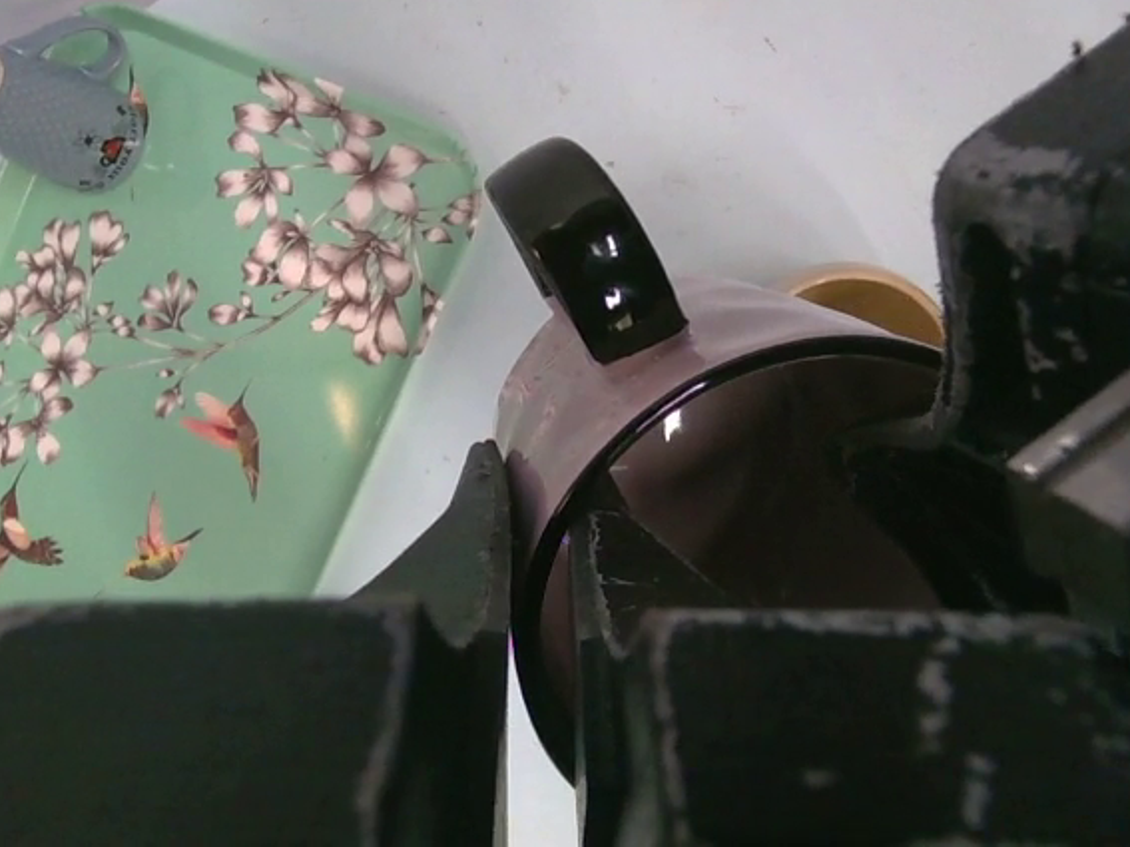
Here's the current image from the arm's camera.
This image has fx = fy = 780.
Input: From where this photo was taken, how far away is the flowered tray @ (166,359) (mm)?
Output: about 469 millimeters
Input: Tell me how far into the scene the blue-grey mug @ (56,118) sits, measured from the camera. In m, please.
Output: about 0.424 meters
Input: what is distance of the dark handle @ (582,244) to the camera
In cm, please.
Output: about 10.5 centimeters
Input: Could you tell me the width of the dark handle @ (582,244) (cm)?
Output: about 1.6 centimeters
